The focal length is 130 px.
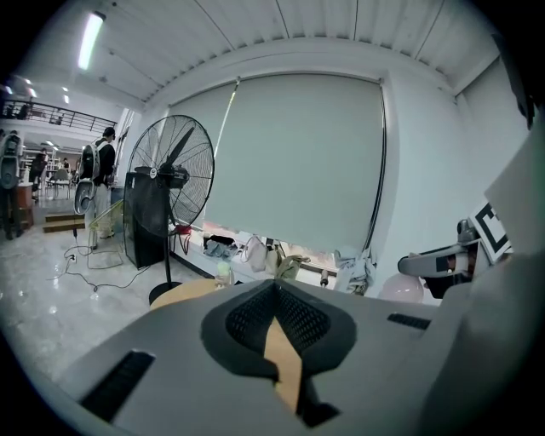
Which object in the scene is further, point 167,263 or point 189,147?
point 167,263

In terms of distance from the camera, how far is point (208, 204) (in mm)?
1397

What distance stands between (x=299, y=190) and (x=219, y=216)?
898mm

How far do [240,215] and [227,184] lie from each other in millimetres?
362

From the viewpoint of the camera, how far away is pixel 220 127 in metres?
1.294

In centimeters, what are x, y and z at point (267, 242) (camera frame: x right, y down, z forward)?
(-4.7, 24.2, 127.5)

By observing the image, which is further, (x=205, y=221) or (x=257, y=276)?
(x=205, y=221)

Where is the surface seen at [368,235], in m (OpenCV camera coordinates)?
(0.863, 0.156, 0.998)

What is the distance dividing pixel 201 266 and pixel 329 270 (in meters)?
1.371

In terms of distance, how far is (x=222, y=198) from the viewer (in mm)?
1337

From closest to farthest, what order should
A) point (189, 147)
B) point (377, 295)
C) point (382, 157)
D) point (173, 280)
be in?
point (189, 147) → point (377, 295) → point (382, 157) → point (173, 280)

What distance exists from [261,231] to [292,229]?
31.0cm

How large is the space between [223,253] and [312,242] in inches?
32.79

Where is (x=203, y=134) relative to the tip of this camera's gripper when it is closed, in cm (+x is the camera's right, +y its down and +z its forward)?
(-38.5, -51.3, 46.7)

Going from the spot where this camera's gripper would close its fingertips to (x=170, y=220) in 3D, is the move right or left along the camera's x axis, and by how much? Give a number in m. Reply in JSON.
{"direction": "left", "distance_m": 0.657}

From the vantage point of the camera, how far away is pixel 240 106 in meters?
1.204

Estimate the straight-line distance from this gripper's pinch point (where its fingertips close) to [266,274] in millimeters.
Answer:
1025

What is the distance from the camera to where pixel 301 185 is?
112.0 cm

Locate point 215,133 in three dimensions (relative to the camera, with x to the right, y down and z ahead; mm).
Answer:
(-686, -1033, 1319)

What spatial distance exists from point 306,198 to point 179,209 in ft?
3.249

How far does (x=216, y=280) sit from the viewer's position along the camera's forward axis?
0.593 m

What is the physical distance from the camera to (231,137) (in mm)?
1261

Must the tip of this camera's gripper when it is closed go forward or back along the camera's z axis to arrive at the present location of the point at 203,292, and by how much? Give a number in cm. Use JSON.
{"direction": "forward", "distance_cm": 47.8}

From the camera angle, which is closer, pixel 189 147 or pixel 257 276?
pixel 189 147

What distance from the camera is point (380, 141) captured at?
878 millimetres

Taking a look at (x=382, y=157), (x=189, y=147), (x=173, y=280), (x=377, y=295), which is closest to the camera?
(x=189, y=147)

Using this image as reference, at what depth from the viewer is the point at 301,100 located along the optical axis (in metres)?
1.019
